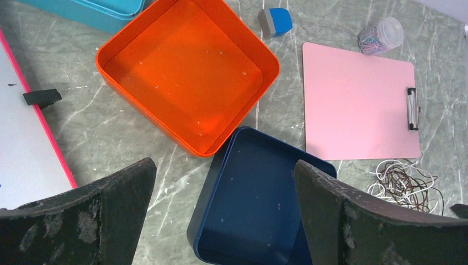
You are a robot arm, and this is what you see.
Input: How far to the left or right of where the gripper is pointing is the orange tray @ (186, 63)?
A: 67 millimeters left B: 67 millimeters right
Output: A: 67 millimeters left
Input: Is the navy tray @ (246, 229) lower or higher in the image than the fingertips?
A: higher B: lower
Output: B: lower
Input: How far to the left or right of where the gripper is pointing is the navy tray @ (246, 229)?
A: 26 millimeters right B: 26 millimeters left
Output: A: 26 millimeters right
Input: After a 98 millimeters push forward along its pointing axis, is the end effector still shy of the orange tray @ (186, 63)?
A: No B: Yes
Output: B: Yes
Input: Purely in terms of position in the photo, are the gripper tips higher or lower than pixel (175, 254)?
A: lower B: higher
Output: B: higher
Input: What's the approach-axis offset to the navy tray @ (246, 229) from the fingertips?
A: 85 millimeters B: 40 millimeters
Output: B: 40 millimeters
